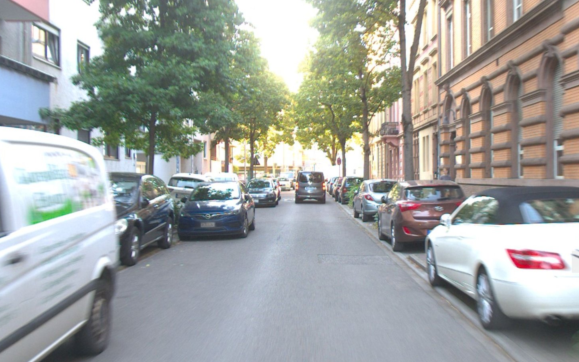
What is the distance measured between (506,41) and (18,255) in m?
19.6

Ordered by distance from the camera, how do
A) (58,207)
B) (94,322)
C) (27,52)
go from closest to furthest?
(58,207)
(94,322)
(27,52)

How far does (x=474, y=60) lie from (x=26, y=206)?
22892 millimetres

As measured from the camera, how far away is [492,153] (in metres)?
24.4

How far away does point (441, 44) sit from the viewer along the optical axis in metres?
32.0

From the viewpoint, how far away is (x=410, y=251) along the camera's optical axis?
13699 mm

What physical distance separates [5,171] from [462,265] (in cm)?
532

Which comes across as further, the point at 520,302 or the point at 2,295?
the point at 520,302

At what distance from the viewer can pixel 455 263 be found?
802cm

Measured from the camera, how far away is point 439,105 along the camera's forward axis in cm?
3215

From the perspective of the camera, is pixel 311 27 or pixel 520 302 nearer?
pixel 520 302

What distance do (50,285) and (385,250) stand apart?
10034mm

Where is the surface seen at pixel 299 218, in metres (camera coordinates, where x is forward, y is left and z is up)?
(25.39, -0.40, -1.39)

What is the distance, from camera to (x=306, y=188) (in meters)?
38.2

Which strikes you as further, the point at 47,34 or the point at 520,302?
the point at 47,34

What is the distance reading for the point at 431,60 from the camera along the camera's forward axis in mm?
34423

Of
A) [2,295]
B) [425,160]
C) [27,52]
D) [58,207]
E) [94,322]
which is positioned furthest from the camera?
[425,160]

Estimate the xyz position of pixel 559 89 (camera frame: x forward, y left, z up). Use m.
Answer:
(17.68, -7.55, 2.43)

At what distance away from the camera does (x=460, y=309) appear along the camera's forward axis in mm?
7586

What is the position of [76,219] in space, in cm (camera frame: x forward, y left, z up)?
(519, 168, -29)

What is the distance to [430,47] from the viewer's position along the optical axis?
3480cm

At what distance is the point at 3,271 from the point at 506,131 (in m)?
19.8

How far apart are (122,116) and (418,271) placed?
11.3 meters
